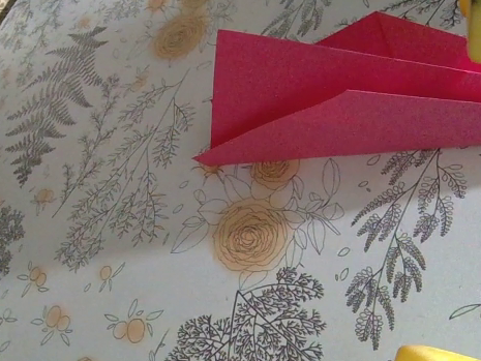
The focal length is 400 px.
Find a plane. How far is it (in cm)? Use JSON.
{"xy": [334, 99], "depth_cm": 16.0}
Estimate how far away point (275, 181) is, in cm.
21.1
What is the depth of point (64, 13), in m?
0.39
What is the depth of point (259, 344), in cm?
18.2
